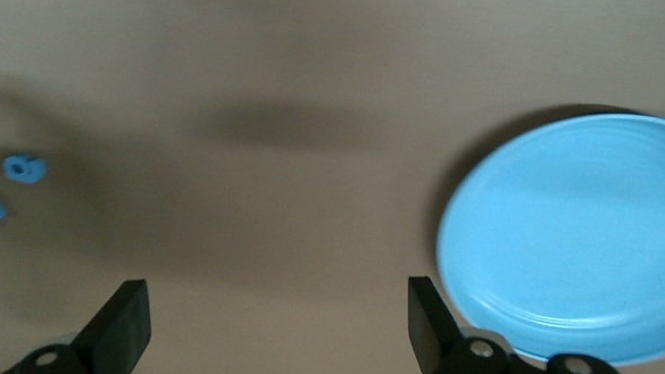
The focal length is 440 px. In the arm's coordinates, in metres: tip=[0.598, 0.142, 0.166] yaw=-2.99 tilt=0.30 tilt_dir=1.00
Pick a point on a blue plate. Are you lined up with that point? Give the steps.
Blue plate: pixel (562, 237)
Spot straight below the gripper: (337, 129)
Offset right in the image ≈ 0.163 m
Offset up in the image ≈ -0.070 m
Image right, in the arm's axes = (cos(yaw), sin(yaw)) = (cos(-2.99), sin(-2.99)) = (-0.989, -0.151)
Image up, in the arm's axes = (-sin(yaw), cos(yaw)) = (0.151, -0.989)
Move = offset right · image right + offset up · image up = 0.163 · (-0.989, -0.151) + (-0.070) · (0.151, -0.989) = (-0.172, 0.045) m
New position = tip + move = (0.598, 0.142) + (-0.172, 0.045) = (0.426, 0.187) m
Distance to move = √((-0.172)² + 0.045²) = 0.178 m
Lined up (within 0.02 m)? 0.178 ≥ 0.02, so no
